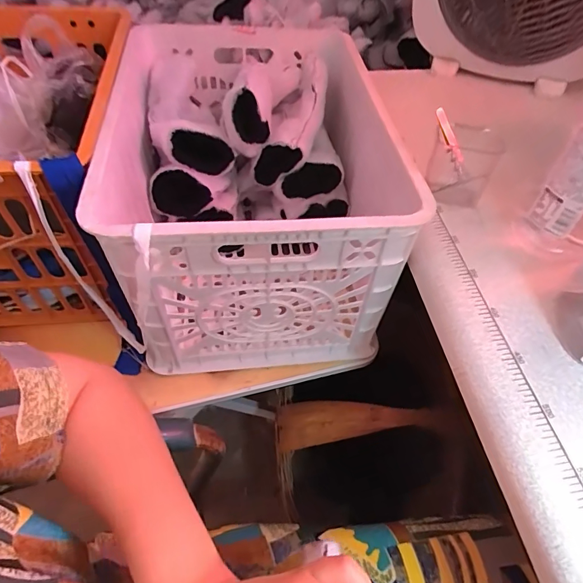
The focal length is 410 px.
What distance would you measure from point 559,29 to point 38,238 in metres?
0.767

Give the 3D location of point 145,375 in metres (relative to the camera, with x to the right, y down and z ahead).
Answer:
(-0.204, 0.118, 0.571)

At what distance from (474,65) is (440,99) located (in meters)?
0.072

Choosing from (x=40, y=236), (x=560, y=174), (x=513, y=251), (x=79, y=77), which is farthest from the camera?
(x=79, y=77)

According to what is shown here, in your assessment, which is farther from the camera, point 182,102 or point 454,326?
point 182,102

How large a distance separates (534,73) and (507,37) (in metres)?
0.071

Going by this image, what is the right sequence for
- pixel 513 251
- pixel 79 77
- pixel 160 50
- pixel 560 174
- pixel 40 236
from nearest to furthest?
1. pixel 560 174
2. pixel 513 251
3. pixel 40 236
4. pixel 79 77
5. pixel 160 50

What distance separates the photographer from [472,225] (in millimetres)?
471

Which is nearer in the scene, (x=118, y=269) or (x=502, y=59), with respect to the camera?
(x=118, y=269)

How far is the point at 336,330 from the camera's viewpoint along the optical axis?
57.9 centimetres

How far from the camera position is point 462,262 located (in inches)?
16.87

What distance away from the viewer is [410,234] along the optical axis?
0.422 m

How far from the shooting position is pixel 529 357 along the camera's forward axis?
0.358 m

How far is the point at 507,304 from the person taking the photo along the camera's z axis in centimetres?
39.4

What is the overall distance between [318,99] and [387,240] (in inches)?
12.02

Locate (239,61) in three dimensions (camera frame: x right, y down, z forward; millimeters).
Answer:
(-84, -378, 690)

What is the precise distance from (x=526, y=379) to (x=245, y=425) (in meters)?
0.905

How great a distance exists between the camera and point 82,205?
0.390 m

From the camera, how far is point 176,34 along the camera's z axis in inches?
24.59

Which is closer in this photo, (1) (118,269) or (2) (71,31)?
(1) (118,269)

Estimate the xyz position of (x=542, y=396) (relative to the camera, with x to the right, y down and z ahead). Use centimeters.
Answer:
(21.0, 8.8, 33.2)

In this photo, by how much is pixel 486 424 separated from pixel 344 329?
0.254 m

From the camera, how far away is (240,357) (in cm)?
57.9
